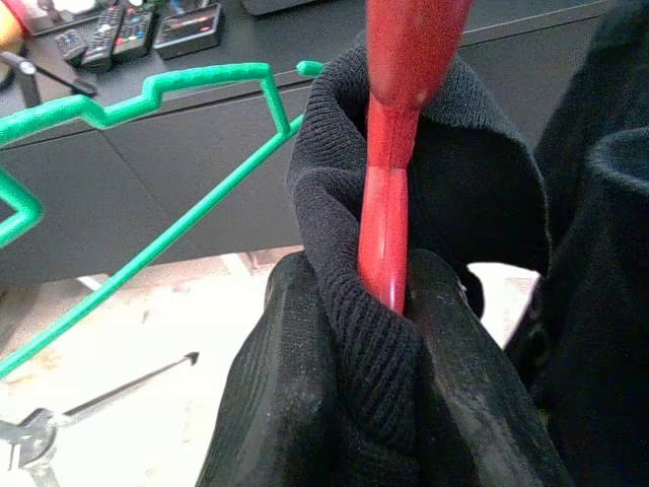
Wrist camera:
Operator: If you measured straight from the point at x=512, y=153 to the point at x=123, y=366 with a ruler, what would you get?
A: 96.7 centimeters
B: 182.8 centimeters
Robot: A
Operator: please estimate depth for the point at x=444, y=327
A: 6.4 centimeters
B: 13.6 centimeters
C: 3.0 centimeters
D: 1.4 centimeters
Robot: A
Operator: Quick check: how far is the point at x=381, y=308 from the point at x=174, y=367?
A: 176.0 centimeters
B: 44.2 centimeters
C: 88.2 centimeters
D: 351.3 centimeters
Robot: C
Operator: Which is nearest the camera out of the point at x=315, y=208 and the point at x=174, y=367?
A: the point at x=315, y=208
B: the point at x=174, y=367
Robot: A
Operator: I'm trying to tell which is farther from the camera, the point at x=123, y=366 or the point at x=512, y=153.
A: the point at x=123, y=366
B: the point at x=512, y=153
Robot: A
